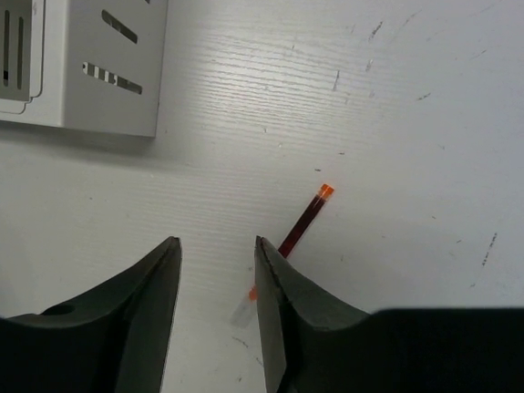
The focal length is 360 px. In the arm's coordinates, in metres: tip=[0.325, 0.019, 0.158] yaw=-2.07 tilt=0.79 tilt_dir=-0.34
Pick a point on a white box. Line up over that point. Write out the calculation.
White box: at (45, 53)
Going straight down, the gripper lands at: (254, 205)
Offset right in the image ≈ -0.087 m
Offset up in the image ≈ 0.086 m
Image right, in the arm's axes = (cos(yaw), sin(yaw)) = (cos(-2.07), sin(-2.07)) = (-0.479, -0.878)
Image up, in the arm's axes = (-sin(yaw), cos(yaw)) = (0.878, -0.479)
Move = offset right × image right + offset up × image up = -0.087 × (-0.479, -0.878) + 0.086 × (0.878, -0.479) = (0.117, 0.035) m
Target = tip + move = (0.325, 0.019) + (0.117, 0.035) = (0.442, 0.054) m
Length of the move = √(0.117² + 0.035²) = 0.122 m
Lined up before the move (within 0.02 m)? 0.122 ≥ 0.02, so no
